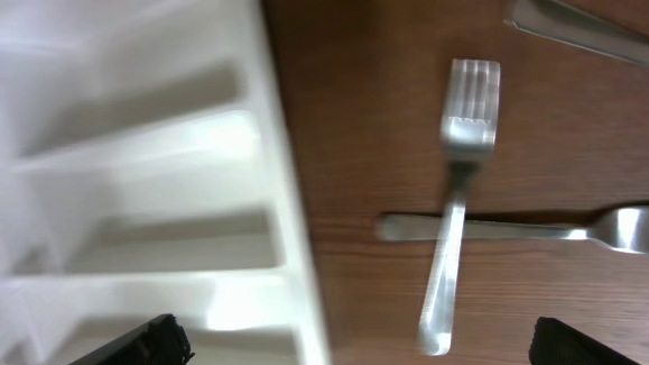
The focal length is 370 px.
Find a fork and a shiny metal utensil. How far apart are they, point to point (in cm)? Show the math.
Fork: pixel (636, 229), depth ≈ 19.5 cm
Shiny metal utensil: pixel (469, 118), depth ≈ 21.9 cm
Offset in the image plane ≈ 10.6 cm
Depth offset = 21.9 - 19.5 = 2.4 cm
Distance = sqrt(offset in the image plane^2 + depth offset^2) = sqrt(10.6^2 + 2.4^2) = 10.9 cm
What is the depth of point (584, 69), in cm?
19.3
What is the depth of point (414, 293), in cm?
25.5
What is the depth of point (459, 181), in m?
0.23
